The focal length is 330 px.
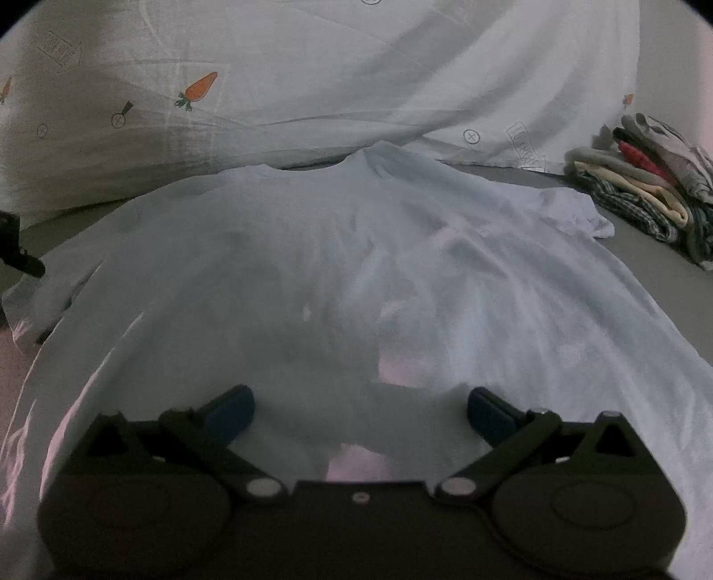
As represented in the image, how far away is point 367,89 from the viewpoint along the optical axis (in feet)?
1.277

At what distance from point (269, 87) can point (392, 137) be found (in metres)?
0.200

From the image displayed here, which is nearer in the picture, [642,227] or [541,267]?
[541,267]

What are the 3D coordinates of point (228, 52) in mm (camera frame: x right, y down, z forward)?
(-176, -337, 310)

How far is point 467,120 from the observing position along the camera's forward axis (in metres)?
0.467

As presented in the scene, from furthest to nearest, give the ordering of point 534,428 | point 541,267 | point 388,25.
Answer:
point 388,25 → point 541,267 → point 534,428

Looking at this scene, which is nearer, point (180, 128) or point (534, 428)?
point (534, 428)

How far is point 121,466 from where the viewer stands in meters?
0.053

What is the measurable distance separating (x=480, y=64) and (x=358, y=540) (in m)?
0.582

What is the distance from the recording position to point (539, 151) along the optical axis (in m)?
0.513

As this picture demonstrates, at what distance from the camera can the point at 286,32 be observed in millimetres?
311

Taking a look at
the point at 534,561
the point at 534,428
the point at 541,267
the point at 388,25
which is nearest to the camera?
the point at 534,561

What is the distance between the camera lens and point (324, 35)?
0.322m

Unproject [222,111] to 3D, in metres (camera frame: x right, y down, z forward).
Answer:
(-0.190, -0.268, 0.361)

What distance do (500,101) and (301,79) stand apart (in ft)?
1.090

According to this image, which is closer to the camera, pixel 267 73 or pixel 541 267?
pixel 541 267

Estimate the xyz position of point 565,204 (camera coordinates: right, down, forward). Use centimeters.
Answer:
(26.2, -13.7, 35.5)

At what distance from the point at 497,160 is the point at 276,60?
0.409 metres

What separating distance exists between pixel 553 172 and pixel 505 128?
147 mm

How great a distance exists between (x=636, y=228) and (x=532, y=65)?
32.3 cm

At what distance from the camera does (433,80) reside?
40.3cm

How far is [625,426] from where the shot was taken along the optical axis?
6.5 cm

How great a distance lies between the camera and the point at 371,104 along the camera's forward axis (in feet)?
1.338
